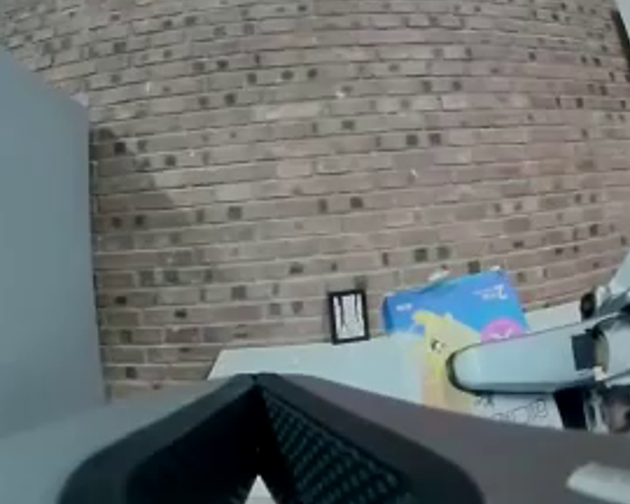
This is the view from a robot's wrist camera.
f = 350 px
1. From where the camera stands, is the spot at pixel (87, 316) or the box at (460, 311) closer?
The box at (460, 311).
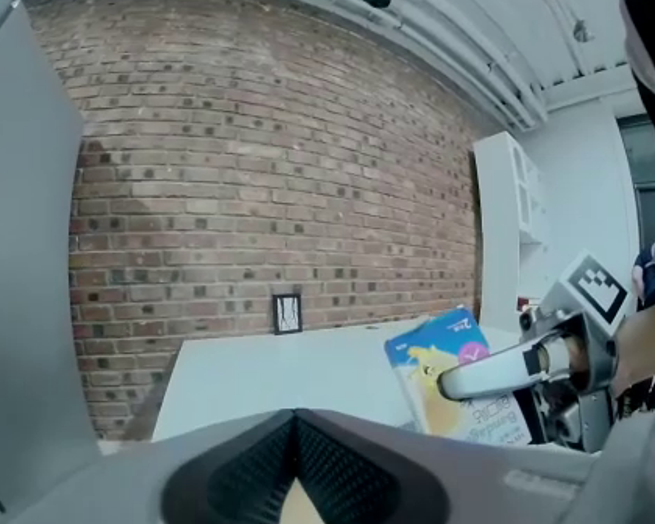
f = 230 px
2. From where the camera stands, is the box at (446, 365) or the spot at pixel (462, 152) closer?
The box at (446, 365).
